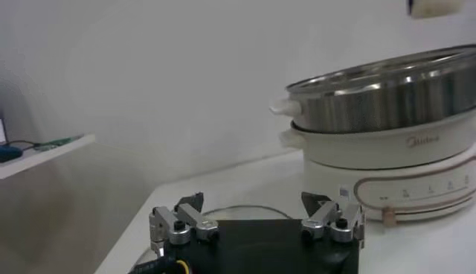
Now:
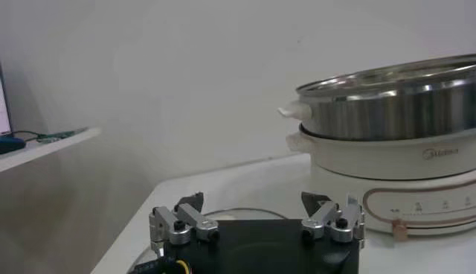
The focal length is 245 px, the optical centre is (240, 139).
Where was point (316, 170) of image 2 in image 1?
[308, 164]
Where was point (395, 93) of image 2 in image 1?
[379, 86]
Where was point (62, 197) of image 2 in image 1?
[61, 204]
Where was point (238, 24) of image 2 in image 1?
[228, 26]
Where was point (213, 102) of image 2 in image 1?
[206, 103]
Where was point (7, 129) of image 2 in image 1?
[3, 140]
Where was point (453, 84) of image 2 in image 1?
[431, 75]
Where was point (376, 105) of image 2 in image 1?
[362, 98]
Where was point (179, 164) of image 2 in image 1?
[176, 166]
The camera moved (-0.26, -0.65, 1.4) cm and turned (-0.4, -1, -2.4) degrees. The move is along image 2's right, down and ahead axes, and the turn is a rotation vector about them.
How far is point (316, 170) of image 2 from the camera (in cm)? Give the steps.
In image 1: (308, 164)
Lens distortion: small
Corrected for the turn = (308, 164) rotated by (0.4, 1, 2.4) degrees = (311, 165)
Parallax in x = 311 − 316 = -5 px, too small to triangulate
Depth ≈ 42.0 cm
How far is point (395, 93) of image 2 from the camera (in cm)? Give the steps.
In image 1: (379, 86)
Lens distortion: small
Corrected for the turn = (379, 86) rotated by (0.4, 1, 2.4) degrees = (387, 90)
Parallax in x = 387 − 395 = -8 px, too small to triangulate
Depth ≈ 28.8 cm
